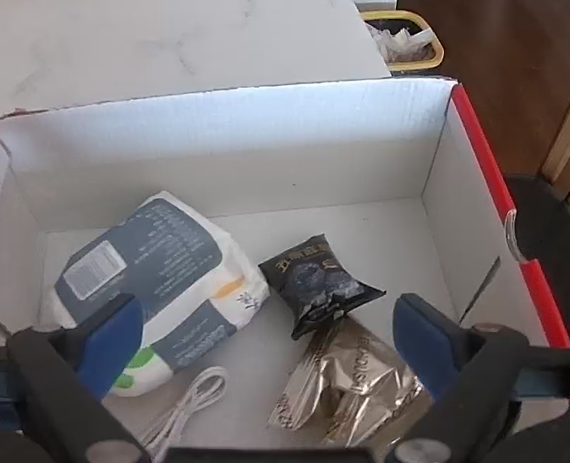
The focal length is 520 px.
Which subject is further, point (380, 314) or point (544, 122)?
point (544, 122)

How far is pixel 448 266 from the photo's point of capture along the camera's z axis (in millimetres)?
327

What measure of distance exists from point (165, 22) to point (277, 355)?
0.366m

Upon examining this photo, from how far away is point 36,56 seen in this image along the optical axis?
473 mm

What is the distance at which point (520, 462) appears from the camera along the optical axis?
0.054m

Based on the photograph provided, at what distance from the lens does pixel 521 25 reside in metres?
1.815

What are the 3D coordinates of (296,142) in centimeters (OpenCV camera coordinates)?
(0.7, -5.3, 31.3)

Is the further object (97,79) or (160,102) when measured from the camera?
(97,79)

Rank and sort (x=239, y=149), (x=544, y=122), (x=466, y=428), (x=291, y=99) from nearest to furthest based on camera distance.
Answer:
(x=466, y=428), (x=291, y=99), (x=239, y=149), (x=544, y=122)

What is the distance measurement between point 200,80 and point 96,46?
0.128 meters

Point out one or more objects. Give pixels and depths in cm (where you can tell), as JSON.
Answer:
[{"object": "black snack packet", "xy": [318, 276], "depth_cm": 29.5}, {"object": "white marble table", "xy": [35, 51], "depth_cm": 47.9}, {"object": "coiled white USB cable", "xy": [186, 404]}, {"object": "blue-and-white tissue pack", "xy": [156, 270], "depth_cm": 28.8}, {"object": "silver foil packet", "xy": [352, 383], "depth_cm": 24.7}]

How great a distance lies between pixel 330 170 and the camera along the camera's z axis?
0.338m

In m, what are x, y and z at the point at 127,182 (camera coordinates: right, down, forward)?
(-0.099, -0.030, 0.321)

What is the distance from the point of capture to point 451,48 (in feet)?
5.622

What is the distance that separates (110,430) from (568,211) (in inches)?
32.96

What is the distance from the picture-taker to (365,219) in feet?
1.186

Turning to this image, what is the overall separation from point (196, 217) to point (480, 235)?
0.163m

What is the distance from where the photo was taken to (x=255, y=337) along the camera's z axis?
0.313 m
